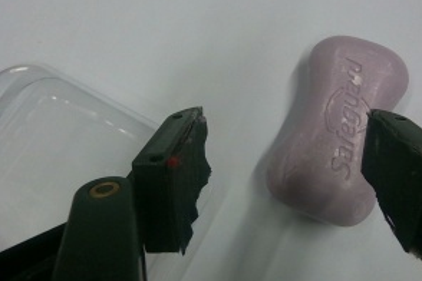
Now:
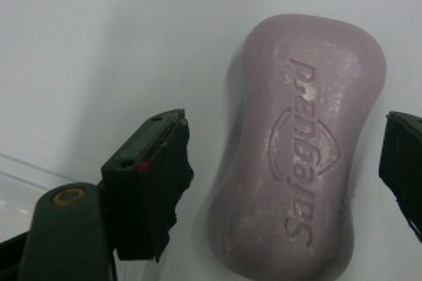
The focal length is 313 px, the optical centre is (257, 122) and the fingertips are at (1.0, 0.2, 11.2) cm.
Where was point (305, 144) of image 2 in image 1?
[350, 111]
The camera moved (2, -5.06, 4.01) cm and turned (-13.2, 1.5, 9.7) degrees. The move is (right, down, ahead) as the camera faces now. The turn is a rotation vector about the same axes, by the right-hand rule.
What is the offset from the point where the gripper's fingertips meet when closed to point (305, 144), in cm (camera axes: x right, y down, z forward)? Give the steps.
Same point in image 1: (350, 111)
Lens distortion: small
With the camera's turn undone = (350, 111) rotated by (13.2, -1.5, -9.7) degrees = (335, 22)
Shift in y = 22 - 144 = -122 px
Pixels from centre = 22 - 122 = -100 px
Depth = (focal length * move down - pixels from centre * move ahead) / shift = (313 * (-5.06) - (-100) * 4.01) / (-122) = (-1583.78 - (-401)) / (-122) = -1182.78 / (-122) = 9.7 cm
Right of the camera = (x - centre x) * depth / focal length = (305 - 257) * 9.7 / 313 = 1.5 cm
Down from the camera = (y - centre y) * depth / focal length = (144 - 122) * 9.7 / 313 = 0.7 cm
Offset = (right, down, depth) - fingertips = (1.5, 0.7, 9.7) - (1.0, 0.2, 11.2) = (0.5, 0.5, -1.5) cm
Between the fingers? yes
